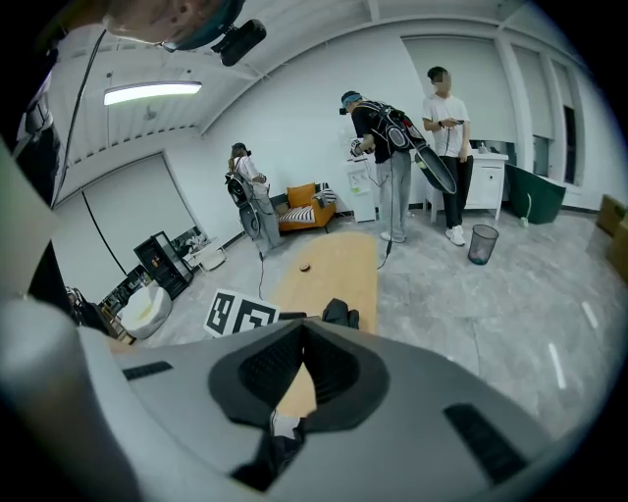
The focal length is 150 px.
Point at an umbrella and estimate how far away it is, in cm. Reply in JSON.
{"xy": [341, 315], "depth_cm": 42.5}
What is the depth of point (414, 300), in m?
0.826
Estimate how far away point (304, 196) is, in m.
2.266
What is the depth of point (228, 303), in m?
0.167
